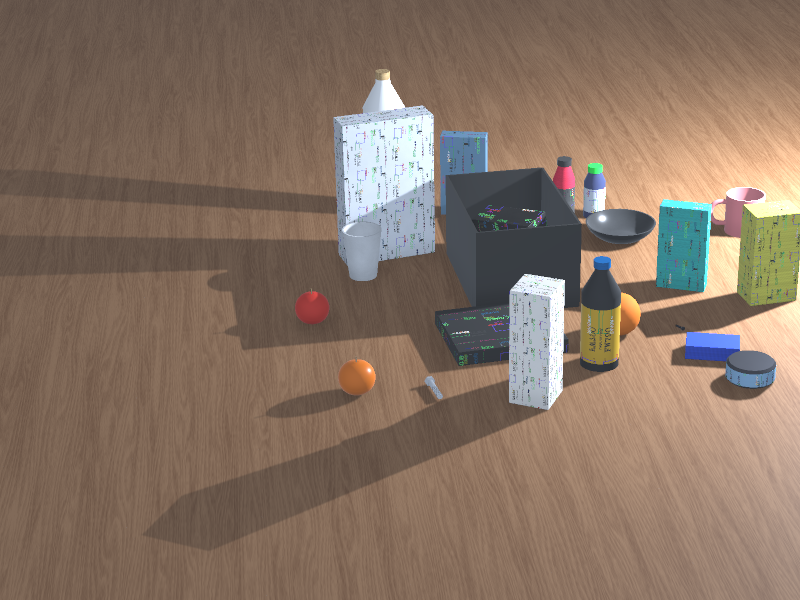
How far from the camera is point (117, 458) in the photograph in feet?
9.116

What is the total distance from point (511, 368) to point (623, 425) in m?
0.210

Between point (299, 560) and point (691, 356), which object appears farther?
point (691, 356)

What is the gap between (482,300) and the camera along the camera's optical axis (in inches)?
126.52

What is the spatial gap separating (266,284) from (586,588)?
3.843 ft

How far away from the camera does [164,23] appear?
5.047 meters

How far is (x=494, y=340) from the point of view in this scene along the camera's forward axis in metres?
3.070

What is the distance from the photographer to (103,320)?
10.640ft

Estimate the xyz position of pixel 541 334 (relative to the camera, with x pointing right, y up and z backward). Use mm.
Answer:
(234, -57, -2837)

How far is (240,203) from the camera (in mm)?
3760

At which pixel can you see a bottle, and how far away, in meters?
[594,190], 3.607 meters

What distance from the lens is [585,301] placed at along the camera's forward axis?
117.02 inches

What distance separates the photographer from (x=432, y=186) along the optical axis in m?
3.434

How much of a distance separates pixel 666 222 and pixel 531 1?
81.08 inches

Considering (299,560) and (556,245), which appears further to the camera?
(556,245)

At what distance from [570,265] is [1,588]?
49.71 inches

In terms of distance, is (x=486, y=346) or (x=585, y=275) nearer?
(x=486, y=346)

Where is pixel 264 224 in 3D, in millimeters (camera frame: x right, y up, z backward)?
(-288, 161, -3650)
